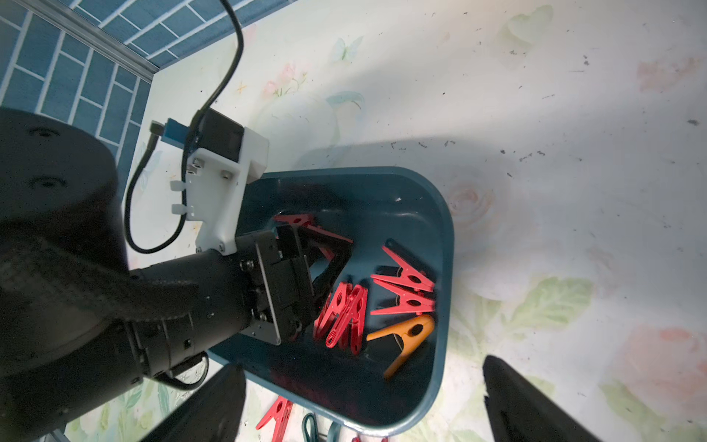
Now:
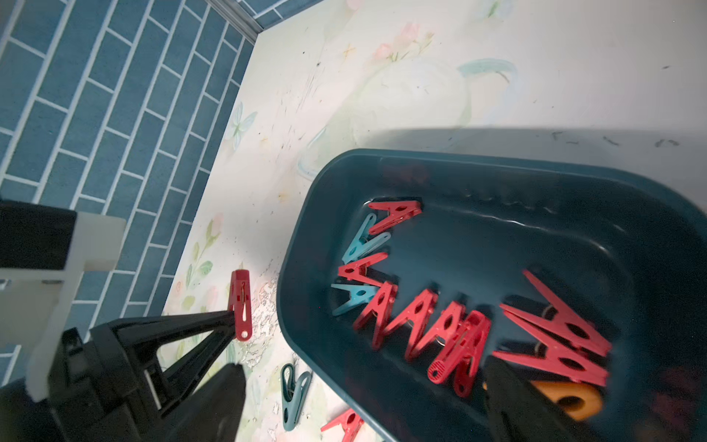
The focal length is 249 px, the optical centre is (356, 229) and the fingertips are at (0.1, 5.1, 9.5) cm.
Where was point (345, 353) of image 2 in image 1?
[265, 350]
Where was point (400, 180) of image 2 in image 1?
[291, 195]
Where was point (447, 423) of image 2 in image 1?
[349, 379]
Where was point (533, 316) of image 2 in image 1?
[391, 277]
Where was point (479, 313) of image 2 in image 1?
[359, 285]
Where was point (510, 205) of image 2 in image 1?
[370, 201]
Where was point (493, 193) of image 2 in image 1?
[359, 195]
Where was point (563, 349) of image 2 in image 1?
[408, 294]
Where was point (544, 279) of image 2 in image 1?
[394, 249]
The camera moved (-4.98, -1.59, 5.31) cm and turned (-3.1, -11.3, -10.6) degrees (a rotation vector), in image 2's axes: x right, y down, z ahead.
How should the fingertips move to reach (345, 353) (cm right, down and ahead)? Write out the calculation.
Match in image 1: (265, 350)
Lens distortion: small
Corrected for the turn = (265, 350) rotated by (3.1, 11.3, 10.6) degrees = (301, 315)
Disparity in x = 301 - 345 = -44 px
Pixels from centre = 301 - 356 = -55 px
Depth = (focal length * move right - pixels from centre * move ahead) / disparity = (249 * (-4.98) - (-55) * 5.31) / (-44) = (-1240.02 - (-292.05)) / (-44) = -947.97 / (-44) = 21.5 cm
Right of the camera ≈ -0.9 cm
Down from the camera ≈ 10.0 cm
Offset = (right, down, depth) - fingertips = (-0.9, 10.0, 21.5) - (0.1, 5.1, 9.5) = (-1.0, 4.9, 12.0) cm
Would closing now pinch that exact spot? no
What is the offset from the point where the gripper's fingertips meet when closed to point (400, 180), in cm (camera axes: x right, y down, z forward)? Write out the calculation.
Match in image 1: (291, 195)
Lens distortion: small
Corrected for the turn = (291, 195) rotated by (3.1, 11.3, 10.6) degrees = (349, 176)
Disparity in x = 349 - 400 = -51 px
Pixels from centre = 349 - 356 = -7 px
Depth = (focal length * move right - pixels from centre * move ahead) / disparity = (249 * (-4.98) - (-7) * 5.31) / (-51) = (-1240.02 - (-37.17)) / (-51) = -1202.85 / (-51) = 23.6 cm
Right of the camera ≈ 4.1 cm
Down from the camera ≈ -4.3 cm
Offset = (right, down, depth) - fingertips = (4.1, -4.3, 23.6) - (0.1, 5.1, 9.5) = (4.0, -9.4, 14.1) cm
Would closing now pinch that exact spot? no
